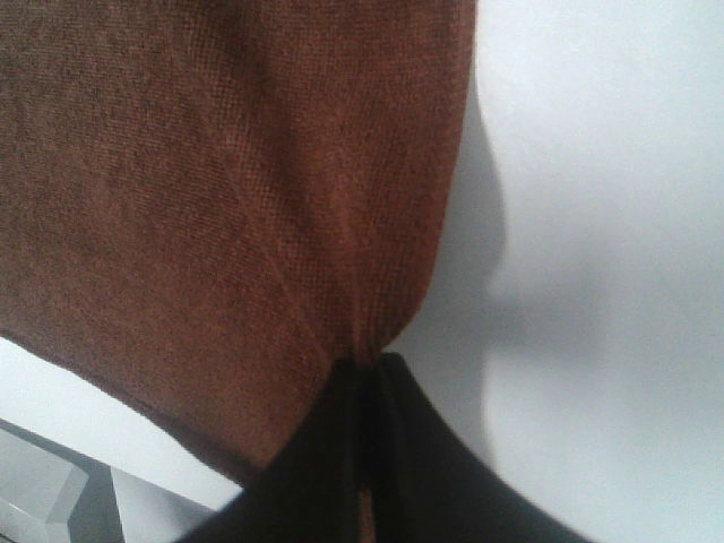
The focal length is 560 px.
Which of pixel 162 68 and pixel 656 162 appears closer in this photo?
pixel 656 162

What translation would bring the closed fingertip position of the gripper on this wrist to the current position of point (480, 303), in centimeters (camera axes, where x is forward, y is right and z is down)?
(1.8, 2.9, -1.9)

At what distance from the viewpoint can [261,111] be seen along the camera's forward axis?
136 mm

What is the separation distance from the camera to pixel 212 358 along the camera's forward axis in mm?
165

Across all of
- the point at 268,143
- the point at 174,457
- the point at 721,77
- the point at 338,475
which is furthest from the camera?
the point at 174,457

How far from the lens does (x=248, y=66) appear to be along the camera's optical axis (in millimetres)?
135

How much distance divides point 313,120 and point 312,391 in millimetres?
68

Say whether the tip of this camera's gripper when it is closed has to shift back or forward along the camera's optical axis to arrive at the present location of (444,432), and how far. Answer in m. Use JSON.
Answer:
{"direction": "back", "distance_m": 0.034}

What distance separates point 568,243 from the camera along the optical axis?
124 mm

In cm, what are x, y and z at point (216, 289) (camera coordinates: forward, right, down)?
(15.8, -4.1, 1.0)

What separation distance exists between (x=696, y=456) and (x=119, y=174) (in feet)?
0.539

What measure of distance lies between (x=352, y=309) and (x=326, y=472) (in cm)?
6.1

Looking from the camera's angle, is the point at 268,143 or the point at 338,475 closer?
the point at 338,475

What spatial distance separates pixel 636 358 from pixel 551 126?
54mm

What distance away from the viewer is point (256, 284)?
0.151 m

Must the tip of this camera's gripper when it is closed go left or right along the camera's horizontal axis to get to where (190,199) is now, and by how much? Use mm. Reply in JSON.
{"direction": "left", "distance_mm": 47}

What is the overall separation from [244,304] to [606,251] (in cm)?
9.1

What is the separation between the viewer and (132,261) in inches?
6.79

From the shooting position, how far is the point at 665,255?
11.6 cm

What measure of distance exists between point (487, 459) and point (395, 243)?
68 mm

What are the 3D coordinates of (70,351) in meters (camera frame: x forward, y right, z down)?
(0.197, -0.101, 0.034)

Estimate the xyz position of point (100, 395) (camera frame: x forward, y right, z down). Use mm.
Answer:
(223, -102, 56)

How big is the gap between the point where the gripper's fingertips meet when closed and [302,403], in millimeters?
34

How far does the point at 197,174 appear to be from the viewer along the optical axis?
15.3 centimetres

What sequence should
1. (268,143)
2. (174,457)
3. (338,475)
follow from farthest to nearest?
(174,457), (268,143), (338,475)

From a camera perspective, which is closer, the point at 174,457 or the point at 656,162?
the point at 656,162

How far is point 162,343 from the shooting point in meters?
0.175
